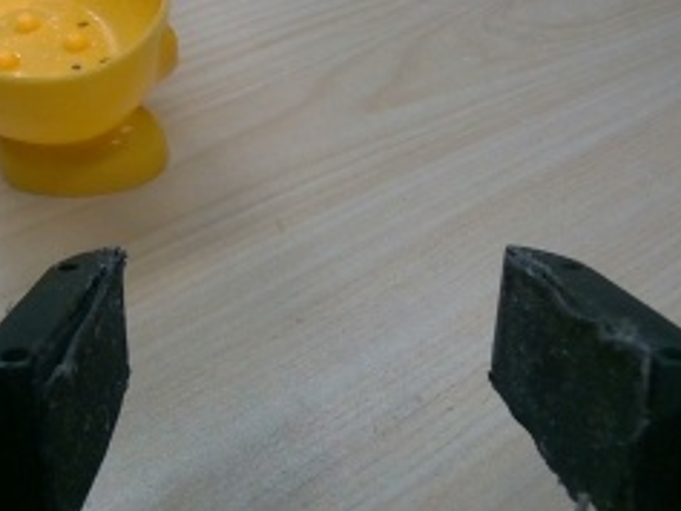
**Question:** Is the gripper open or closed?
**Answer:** Open

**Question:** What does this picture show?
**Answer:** Two dark gripper fingers are held apart over a pale wood-grain surface, with part of a yellow footed container in the top left corner.

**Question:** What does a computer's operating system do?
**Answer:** It manages the computer's hardware and lets other programs run.

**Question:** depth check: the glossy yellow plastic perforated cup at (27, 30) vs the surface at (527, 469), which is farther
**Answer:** The glossy yellow plastic perforated cup at (27, 30)

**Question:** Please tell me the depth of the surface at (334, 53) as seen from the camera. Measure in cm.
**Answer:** 24.0 centimetres

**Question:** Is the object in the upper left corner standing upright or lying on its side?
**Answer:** Standing upright

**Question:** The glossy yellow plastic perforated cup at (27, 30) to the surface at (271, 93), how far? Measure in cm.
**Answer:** 8.3 centimetres

